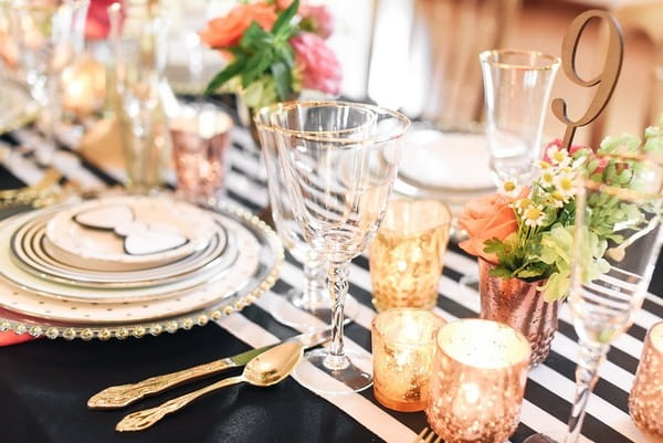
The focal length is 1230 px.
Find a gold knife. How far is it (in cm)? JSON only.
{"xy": [189, 373], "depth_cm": 103.2}
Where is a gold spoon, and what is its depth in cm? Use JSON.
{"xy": [252, 375], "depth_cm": 103.6}
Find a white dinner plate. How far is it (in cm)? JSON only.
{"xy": [113, 280], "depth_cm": 111.0}
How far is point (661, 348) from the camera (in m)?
0.977
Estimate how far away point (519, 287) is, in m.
1.044
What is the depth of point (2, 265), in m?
1.137
